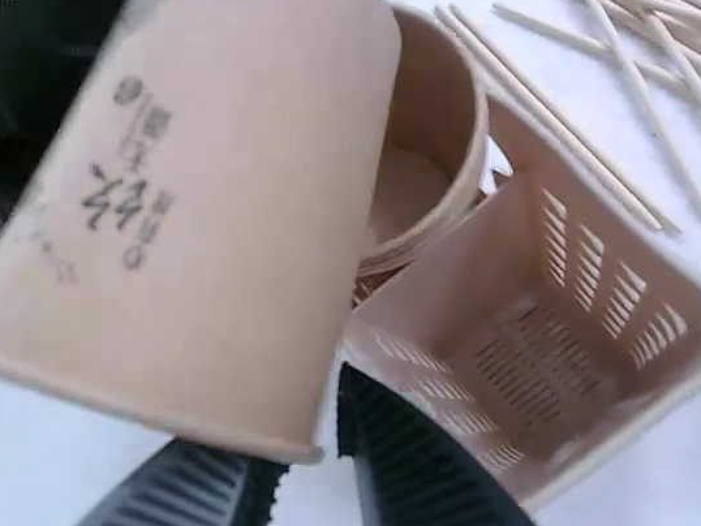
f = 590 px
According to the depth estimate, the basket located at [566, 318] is 0.269 m from the camera.
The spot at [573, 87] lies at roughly 0.302 m from the camera.
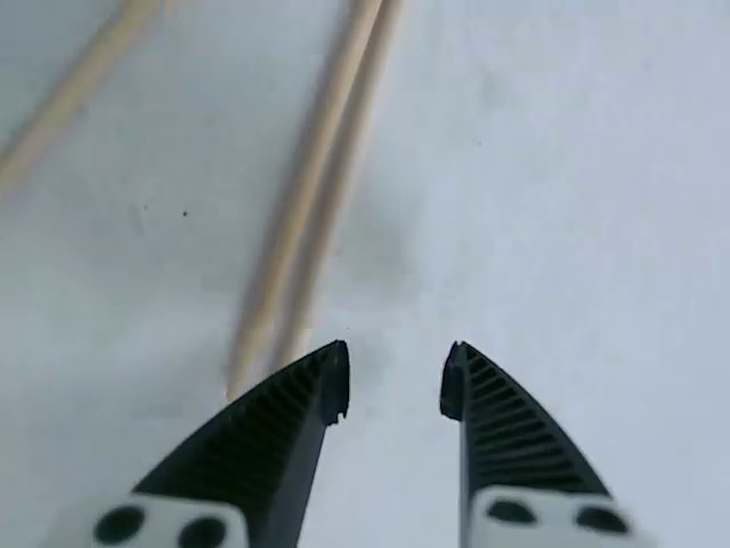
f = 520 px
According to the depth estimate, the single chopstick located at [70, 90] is 0.128 m from the camera.
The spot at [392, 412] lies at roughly 0.163 m from the camera.
